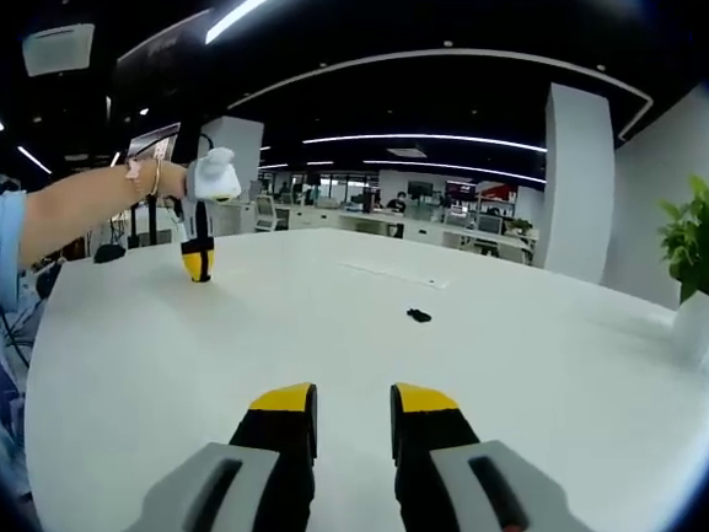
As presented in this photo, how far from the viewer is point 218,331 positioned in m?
0.234

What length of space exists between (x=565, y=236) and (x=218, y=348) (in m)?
2.656

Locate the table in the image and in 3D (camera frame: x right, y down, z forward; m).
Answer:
[515,375], at (0.154, 0.104, 0.197)

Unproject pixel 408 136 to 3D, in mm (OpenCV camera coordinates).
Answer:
(947, -2281, 4102)

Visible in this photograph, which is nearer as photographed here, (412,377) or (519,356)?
(412,377)

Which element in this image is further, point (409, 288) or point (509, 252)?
point (509, 252)

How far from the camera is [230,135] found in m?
4.065

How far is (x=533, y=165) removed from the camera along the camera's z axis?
3.483 metres

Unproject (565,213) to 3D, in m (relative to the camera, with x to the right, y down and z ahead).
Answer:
(1.956, -0.508, 1.775)

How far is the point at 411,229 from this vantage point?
7.967ft

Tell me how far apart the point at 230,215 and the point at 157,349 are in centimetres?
431.9

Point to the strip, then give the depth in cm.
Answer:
[392,273], 52.8 cm

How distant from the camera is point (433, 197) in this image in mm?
4153

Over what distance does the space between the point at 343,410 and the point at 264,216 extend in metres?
3.621

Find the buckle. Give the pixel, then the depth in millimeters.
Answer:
(419,315), 323 millimeters

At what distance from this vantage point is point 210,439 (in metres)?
0.110

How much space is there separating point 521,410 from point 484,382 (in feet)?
0.151

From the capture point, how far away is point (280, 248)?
0.668 metres

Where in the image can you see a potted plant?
[705, 258]

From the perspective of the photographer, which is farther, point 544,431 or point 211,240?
point 211,240

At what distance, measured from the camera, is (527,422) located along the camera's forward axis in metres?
0.136
